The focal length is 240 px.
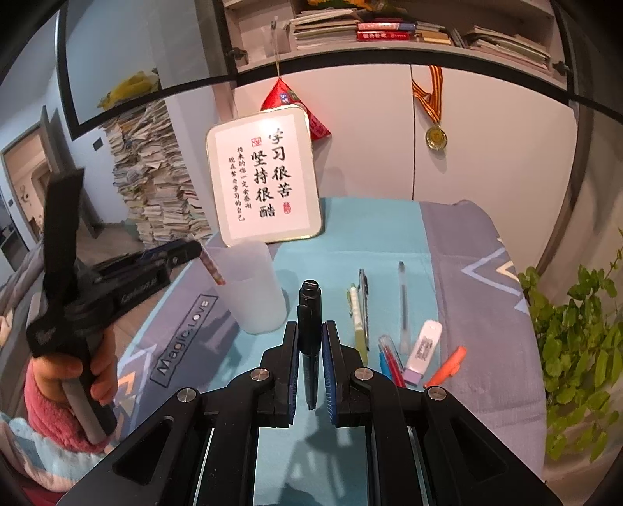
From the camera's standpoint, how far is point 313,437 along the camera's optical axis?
0.622 feet

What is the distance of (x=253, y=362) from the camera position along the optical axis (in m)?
0.265

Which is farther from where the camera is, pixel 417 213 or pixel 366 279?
pixel 417 213

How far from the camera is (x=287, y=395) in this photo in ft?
0.238

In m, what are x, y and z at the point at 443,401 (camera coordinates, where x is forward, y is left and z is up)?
(0.060, -0.044, -0.044)

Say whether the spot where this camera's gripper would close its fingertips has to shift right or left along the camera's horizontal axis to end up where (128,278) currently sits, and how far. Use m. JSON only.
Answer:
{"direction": "left", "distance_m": 0.113}

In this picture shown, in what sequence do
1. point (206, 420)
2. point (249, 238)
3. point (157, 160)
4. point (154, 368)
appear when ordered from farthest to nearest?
point (157, 160) > point (249, 238) > point (154, 368) > point (206, 420)

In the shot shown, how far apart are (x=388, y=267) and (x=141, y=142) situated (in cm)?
123.5

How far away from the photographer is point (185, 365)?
0.873 feet

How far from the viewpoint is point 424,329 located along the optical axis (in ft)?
0.793

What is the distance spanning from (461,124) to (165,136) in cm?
107.7

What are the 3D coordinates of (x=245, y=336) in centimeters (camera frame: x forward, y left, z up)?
(29.4, 8.2, -9.2)

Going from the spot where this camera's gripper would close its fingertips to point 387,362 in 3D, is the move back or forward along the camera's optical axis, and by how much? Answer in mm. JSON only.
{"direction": "forward", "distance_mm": 99}

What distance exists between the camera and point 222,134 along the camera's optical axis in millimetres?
376

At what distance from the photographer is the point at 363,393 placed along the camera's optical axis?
7.3 cm

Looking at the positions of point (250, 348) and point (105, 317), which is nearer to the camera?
point (105, 317)

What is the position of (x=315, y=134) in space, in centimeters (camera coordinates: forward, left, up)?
(57.4, -1.5, 35.2)

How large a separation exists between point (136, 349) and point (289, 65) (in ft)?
2.470

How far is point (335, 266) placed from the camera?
365 mm

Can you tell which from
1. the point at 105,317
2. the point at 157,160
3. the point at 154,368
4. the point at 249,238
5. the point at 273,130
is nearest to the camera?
the point at 105,317

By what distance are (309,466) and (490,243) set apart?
0.434m

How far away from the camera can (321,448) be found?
18.0 centimetres

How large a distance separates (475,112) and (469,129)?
52mm

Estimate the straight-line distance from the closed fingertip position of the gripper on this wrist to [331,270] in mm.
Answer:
234

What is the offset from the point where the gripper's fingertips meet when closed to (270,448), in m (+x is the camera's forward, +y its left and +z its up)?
(0.056, 0.040, -0.143)

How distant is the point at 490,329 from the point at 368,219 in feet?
0.970
